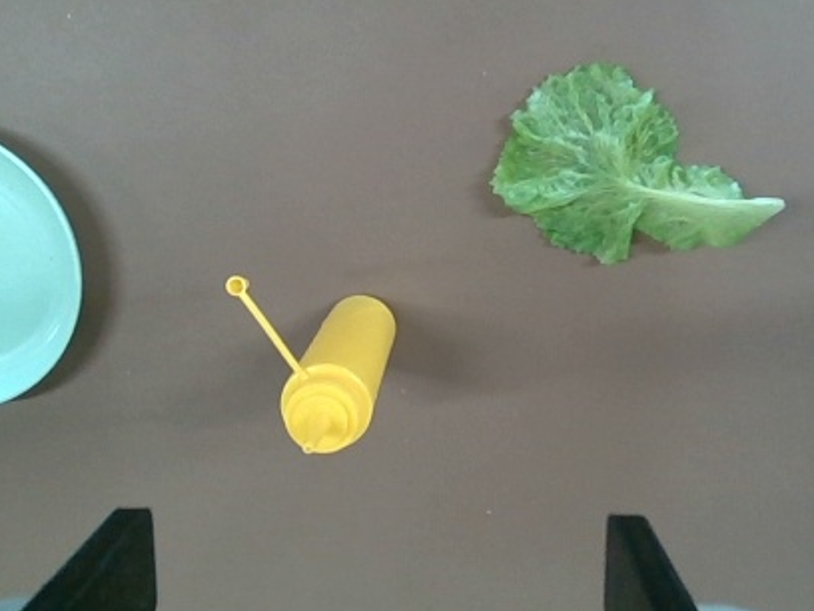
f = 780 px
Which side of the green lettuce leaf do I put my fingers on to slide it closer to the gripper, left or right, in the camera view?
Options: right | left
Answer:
right
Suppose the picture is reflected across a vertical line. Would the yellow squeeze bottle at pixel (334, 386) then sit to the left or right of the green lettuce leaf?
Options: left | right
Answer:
right
